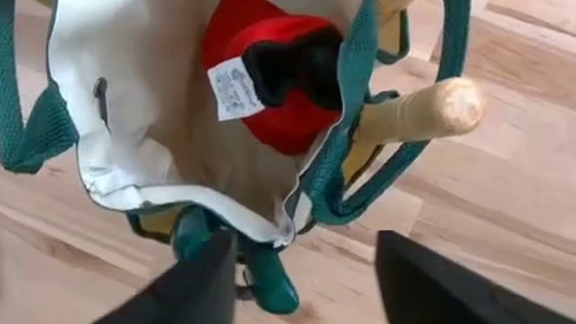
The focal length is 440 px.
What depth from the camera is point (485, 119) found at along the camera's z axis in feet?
0.96

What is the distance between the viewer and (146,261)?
1.072ft

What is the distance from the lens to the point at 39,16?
339 mm

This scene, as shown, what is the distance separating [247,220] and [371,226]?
15.8cm

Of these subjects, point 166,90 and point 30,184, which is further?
point 30,184

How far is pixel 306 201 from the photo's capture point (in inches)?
5.93

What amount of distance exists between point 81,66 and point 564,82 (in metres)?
0.29

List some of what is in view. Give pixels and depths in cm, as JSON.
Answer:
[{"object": "red glove", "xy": [277, 71], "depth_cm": 17.2}]

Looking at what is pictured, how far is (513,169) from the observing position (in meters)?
0.29

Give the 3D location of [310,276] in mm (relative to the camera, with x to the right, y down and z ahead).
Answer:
(16, 82, 309)

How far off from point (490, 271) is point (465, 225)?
3.5 cm

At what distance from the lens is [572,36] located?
28.4cm

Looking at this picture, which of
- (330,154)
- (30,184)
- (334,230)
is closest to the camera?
(330,154)

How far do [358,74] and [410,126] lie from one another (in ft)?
0.10

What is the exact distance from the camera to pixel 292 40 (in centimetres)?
17.4

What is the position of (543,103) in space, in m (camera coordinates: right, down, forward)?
(0.167, -0.038, 0.286)

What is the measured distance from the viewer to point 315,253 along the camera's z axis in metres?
0.31

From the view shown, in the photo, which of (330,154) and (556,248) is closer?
(330,154)
